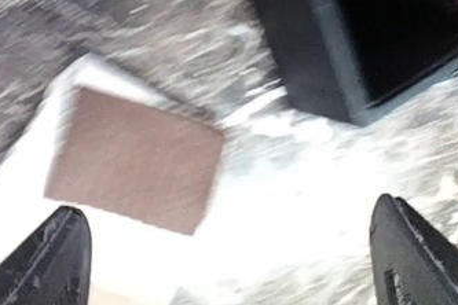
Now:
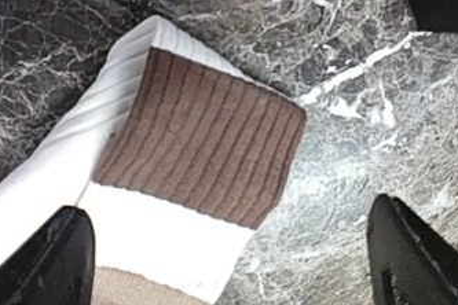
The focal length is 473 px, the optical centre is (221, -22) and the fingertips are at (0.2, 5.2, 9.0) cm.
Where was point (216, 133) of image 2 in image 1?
[144, 156]
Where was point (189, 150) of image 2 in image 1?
[122, 170]
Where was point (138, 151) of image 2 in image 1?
[80, 171]
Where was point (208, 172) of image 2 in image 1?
[141, 188]
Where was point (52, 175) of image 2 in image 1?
[11, 194]
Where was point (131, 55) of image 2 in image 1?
[69, 89]
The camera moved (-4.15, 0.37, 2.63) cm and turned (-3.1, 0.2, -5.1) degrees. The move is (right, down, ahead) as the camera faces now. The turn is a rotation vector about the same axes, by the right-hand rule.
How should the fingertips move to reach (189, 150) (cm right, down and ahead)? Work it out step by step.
Same point in image 1: (122, 170)
Lens distortion: too large to triangulate
Estimated depth ≈ 18.2 cm
Right of the camera ≈ -1.3 cm
Down from the camera ≈ 6.9 cm
Offset = (right, down, depth) − fingertips = (-1.3, 6.9, 18.2) − (0.2, 5.2, 9.0) = (-1.5, 1.7, 9.2) cm
Between the fingers? no
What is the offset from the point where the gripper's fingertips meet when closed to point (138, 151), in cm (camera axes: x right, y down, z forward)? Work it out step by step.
Same point in image 1: (80, 171)
Lens distortion: too large to triangulate
Estimated depth ≈ 17.3 cm
Right of the camera ≈ -3.2 cm
Down from the camera ≈ 6.7 cm
Offset = (right, down, depth) − fingertips = (-3.2, 6.7, 17.3) − (0.2, 5.2, 9.0) = (-3.4, 1.5, 8.3) cm
Between the fingers? no
